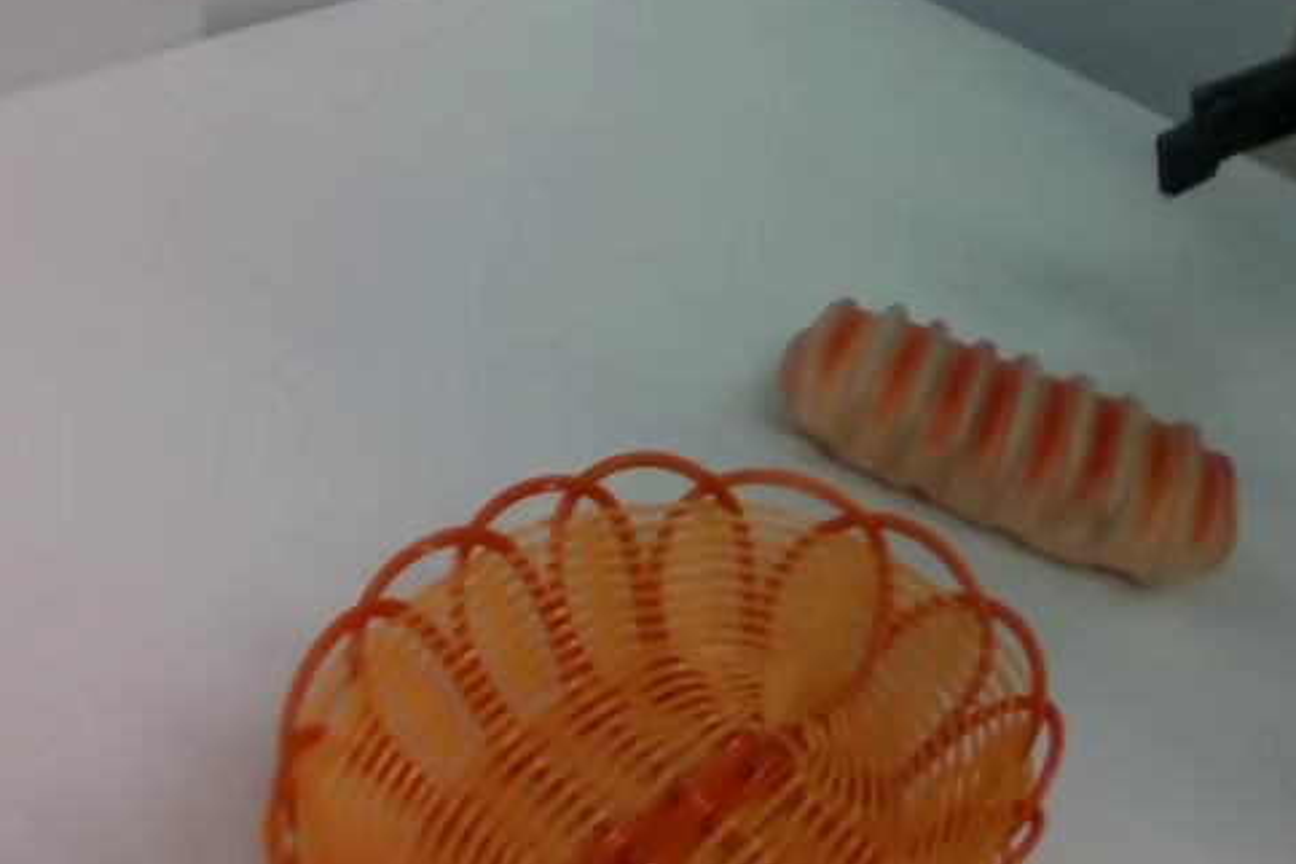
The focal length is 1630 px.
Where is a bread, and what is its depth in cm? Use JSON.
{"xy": [1007, 438], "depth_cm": 46.0}
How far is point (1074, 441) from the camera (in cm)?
46.6
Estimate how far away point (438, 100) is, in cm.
57.9
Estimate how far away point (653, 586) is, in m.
0.359
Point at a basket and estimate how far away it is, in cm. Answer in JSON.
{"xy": [664, 800], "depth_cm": 33.6}
